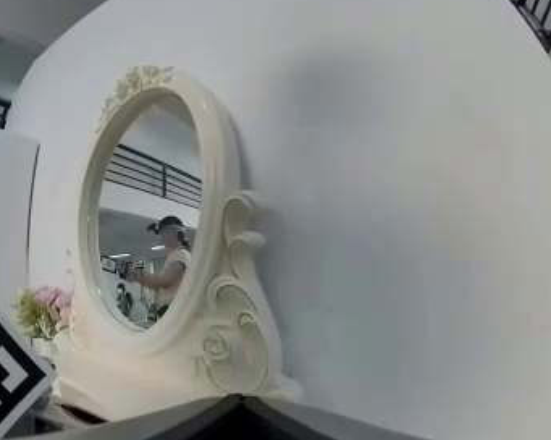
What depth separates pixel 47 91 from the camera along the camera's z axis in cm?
123.4

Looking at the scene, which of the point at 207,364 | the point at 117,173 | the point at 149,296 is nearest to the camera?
the point at 207,364

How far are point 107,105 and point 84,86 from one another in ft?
1.883

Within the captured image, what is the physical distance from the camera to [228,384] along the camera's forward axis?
308 millimetres

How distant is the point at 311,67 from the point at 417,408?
0.579 m

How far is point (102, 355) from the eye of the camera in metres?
0.453

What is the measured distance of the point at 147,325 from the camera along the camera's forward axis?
43.6 cm

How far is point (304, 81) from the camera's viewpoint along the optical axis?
1.430 feet

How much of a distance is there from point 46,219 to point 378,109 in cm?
123.2

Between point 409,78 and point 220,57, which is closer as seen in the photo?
point 409,78

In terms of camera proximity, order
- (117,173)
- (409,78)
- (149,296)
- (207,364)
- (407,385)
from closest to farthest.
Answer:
1. (407,385)
2. (207,364)
3. (409,78)
4. (149,296)
5. (117,173)

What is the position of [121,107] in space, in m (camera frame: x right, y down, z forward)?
(-0.384, -0.312, 0.561)

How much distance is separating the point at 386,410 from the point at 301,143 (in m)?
0.432

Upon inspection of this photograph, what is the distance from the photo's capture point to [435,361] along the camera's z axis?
27.2 cm

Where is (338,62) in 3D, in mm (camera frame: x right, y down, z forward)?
(115, -284, 421)

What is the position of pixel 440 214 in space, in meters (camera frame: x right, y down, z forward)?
(0.228, -0.016, 0.318)

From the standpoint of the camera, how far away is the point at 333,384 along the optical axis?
30.9 cm

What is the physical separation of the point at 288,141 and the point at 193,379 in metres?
0.437

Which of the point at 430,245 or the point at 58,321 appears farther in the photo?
the point at 58,321

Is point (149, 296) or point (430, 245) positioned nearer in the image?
point (430, 245)

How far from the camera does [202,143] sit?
407 mm

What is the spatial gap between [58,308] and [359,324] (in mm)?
797

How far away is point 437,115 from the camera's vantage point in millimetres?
346
